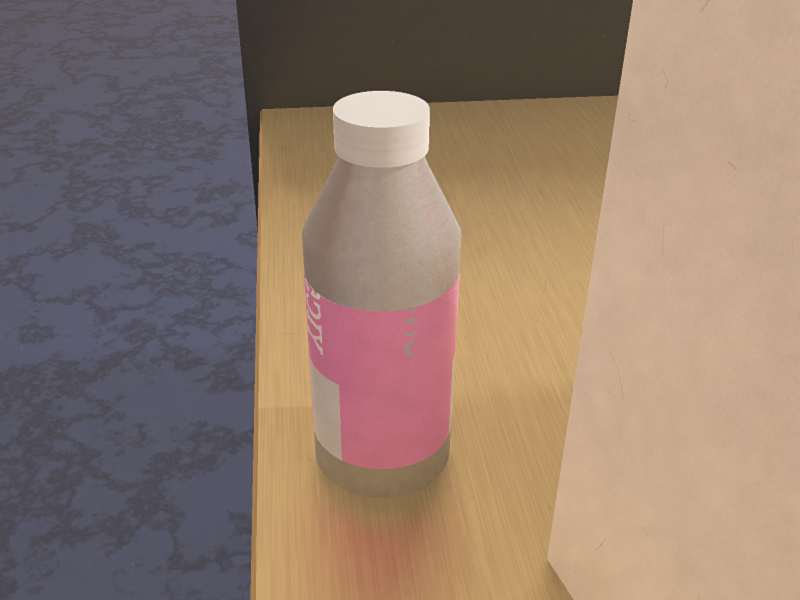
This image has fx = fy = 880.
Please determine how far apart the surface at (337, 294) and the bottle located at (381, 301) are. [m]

About 0.015 meters.

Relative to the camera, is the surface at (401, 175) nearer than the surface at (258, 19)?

Yes.

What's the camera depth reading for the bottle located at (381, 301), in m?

About 0.279 meters.

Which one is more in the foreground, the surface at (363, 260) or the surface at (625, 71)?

The surface at (625, 71).

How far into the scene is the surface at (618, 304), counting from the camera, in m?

About 0.230 meters.

